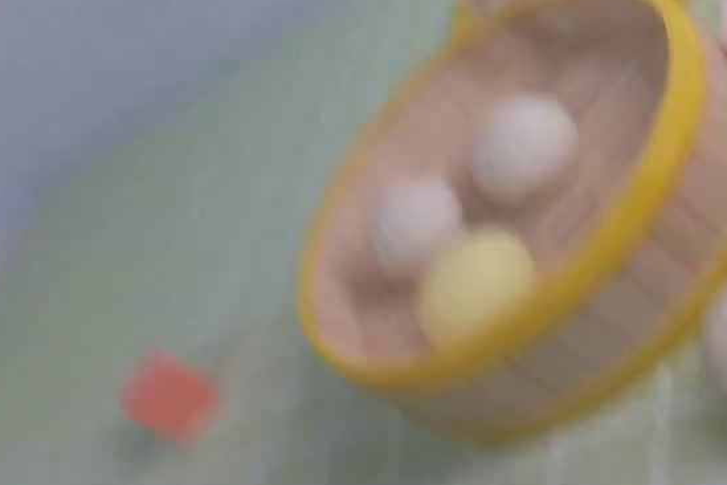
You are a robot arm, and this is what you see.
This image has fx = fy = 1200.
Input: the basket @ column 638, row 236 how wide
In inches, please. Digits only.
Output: 7.1
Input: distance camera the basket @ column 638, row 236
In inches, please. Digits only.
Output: 15.6
